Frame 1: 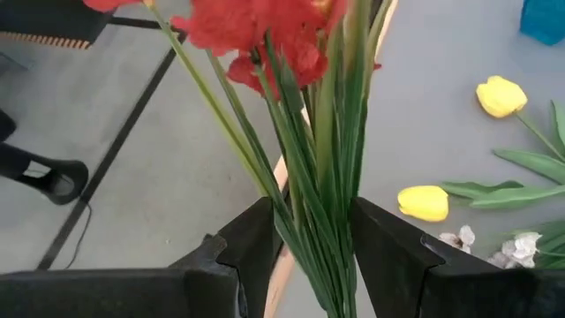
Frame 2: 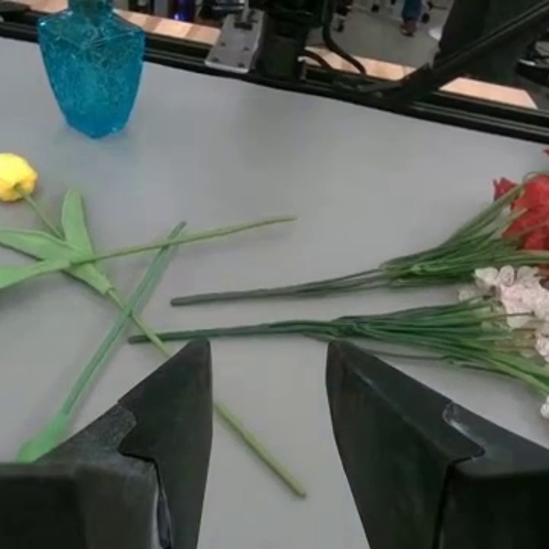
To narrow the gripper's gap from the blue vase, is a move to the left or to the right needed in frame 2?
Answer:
left
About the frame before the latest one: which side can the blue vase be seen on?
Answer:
right
